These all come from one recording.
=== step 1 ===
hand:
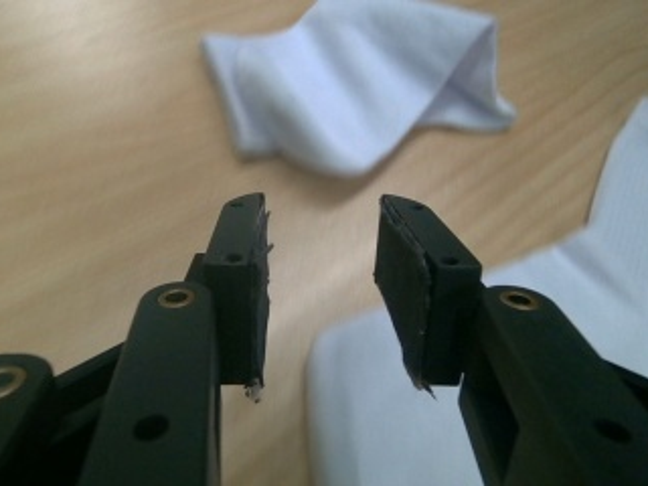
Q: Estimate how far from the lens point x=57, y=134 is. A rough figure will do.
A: 18 centimeters
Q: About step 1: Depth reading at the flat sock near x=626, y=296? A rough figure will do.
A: 18 centimeters
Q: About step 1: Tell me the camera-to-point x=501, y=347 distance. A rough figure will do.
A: 7 centimeters
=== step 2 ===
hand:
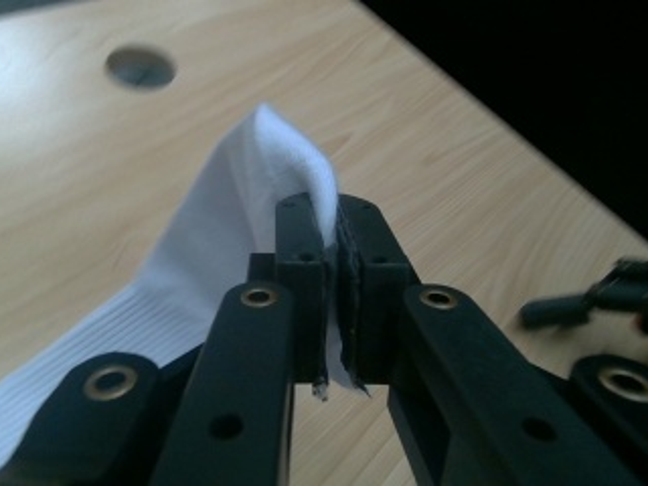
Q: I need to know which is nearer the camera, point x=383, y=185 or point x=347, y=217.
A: point x=347, y=217
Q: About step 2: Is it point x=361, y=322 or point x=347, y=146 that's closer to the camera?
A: point x=361, y=322
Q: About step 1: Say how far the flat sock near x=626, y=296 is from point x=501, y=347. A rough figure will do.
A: 15 centimeters
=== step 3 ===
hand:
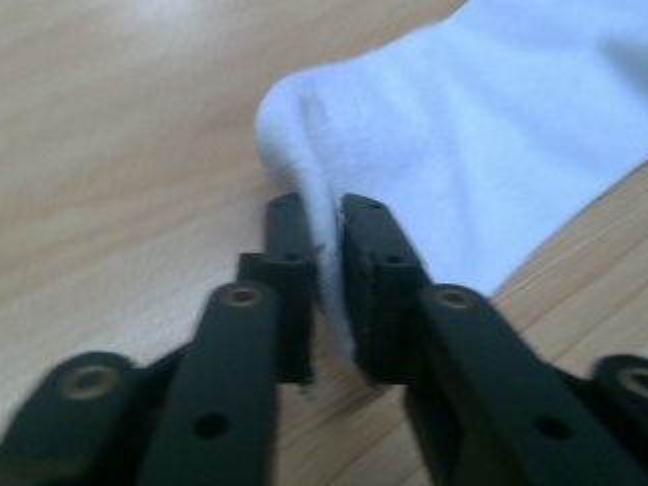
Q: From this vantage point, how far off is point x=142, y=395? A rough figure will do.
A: 6 centimeters
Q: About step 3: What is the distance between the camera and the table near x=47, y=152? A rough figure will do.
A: 14 centimeters
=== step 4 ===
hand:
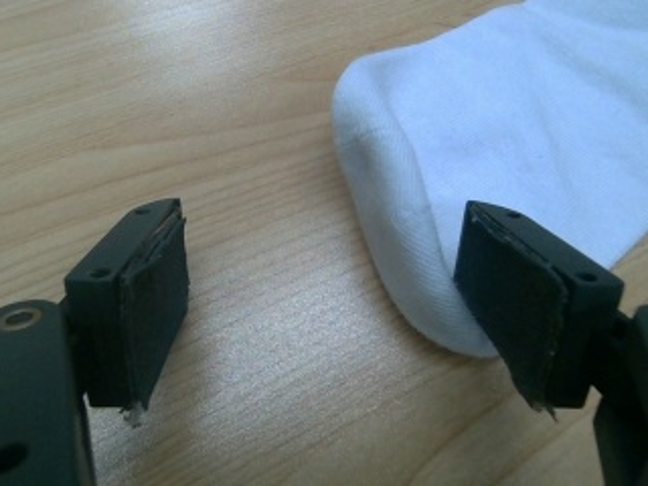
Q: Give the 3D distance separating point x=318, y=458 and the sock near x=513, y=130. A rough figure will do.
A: 9 centimeters
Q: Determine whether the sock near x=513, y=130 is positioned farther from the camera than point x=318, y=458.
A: yes
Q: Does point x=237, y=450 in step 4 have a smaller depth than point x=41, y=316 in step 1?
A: yes
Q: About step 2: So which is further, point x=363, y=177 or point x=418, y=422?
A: point x=363, y=177
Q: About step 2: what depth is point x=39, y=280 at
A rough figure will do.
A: 21 centimeters
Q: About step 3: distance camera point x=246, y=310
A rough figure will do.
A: 7 centimeters
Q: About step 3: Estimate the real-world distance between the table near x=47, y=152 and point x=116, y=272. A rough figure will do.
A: 5 centimeters
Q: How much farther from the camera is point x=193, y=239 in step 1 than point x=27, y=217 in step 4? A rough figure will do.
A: 6 centimeters
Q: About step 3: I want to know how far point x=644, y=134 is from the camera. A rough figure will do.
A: 16 centimeters
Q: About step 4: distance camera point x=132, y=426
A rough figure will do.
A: 9 centimeters
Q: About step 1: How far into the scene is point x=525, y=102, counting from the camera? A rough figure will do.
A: 24 centimeters
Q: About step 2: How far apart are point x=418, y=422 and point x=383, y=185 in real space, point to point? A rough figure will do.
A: 25 centimeters
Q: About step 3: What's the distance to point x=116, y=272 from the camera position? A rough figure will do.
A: 13 centimeters
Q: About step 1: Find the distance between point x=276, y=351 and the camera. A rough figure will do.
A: 15 centimeters
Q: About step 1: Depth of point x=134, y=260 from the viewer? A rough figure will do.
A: 16 centimeters
